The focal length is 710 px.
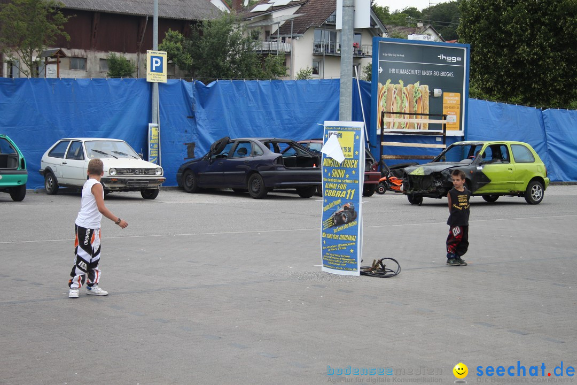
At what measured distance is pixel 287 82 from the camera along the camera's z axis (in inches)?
937

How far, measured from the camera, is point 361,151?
27.8 feet

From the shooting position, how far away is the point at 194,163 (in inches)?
822

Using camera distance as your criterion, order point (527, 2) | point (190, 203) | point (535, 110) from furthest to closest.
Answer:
1. point (527, 2)
2. point (535, 110)
3. point (190, 203)

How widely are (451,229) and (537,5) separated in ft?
97.8

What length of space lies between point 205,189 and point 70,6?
36926 millimetres

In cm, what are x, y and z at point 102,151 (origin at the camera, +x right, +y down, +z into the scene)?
(-491, -109, 1878)

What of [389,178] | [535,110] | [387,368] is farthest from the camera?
[535,110]

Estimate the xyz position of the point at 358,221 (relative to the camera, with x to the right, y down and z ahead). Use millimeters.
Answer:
(844, 343, 8539)

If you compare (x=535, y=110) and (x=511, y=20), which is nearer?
(x=535, y=110)

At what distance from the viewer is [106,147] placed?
1897 cm

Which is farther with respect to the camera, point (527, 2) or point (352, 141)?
point (527, 2)

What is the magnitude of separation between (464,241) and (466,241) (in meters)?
0.04

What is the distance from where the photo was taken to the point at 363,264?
9664mm

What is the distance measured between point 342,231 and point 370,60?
231ft

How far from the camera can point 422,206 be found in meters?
18.5

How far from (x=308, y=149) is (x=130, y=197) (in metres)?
5.06

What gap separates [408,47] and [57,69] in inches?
671

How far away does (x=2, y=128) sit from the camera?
19469mm

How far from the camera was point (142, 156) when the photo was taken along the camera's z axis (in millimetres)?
21812

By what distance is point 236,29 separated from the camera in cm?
6019

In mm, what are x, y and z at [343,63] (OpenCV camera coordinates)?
(706, -1657, 9164)

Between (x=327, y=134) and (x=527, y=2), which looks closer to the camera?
(x=327, y=134)
